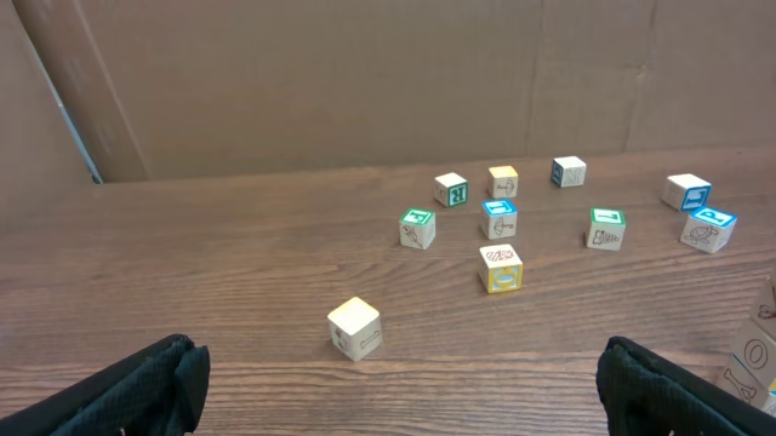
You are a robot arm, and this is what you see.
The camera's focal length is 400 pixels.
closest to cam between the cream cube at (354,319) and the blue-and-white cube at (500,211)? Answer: The closer one is the cream cube.
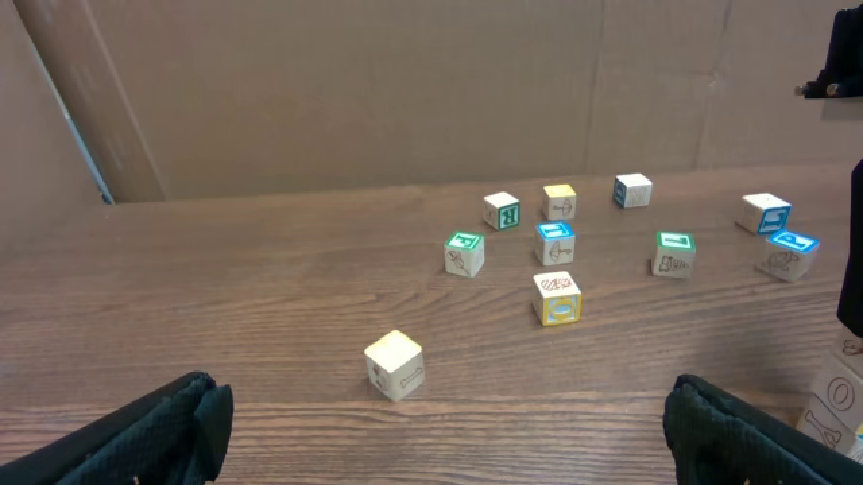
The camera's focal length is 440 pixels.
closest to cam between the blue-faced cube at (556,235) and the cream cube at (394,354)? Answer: The closer one is the cream cube.
